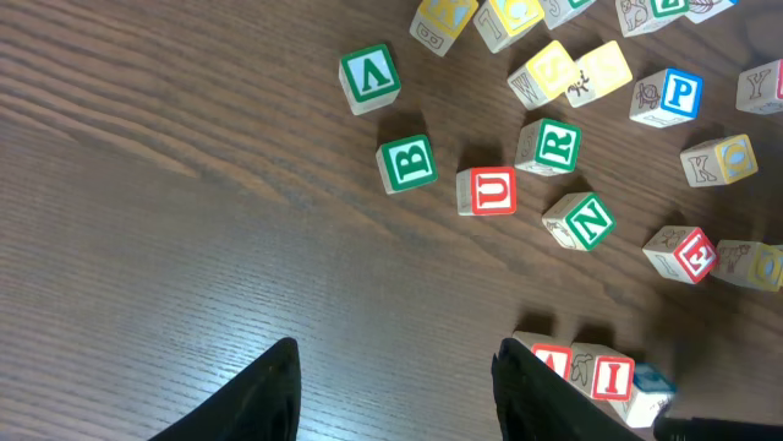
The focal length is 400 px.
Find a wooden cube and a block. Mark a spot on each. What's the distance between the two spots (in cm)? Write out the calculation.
Wooden cube: pixel (678, 250), depth: about 27.6 cm
Block: pixel (580, 224), depth: about 26.4 cm
Difference in the image plane: about 7.7 cm
Depth difference = 27.6 - 26.4 = 1.2 cm
Straight-line distance = sqrt(difference in the image plane^2 + depth difference^2) = sqrt(7.7^2 + 1.2^2) = 7.8 cm
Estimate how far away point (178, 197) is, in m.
0.253
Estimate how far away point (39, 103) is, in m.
0.241
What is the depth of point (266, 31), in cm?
26.1
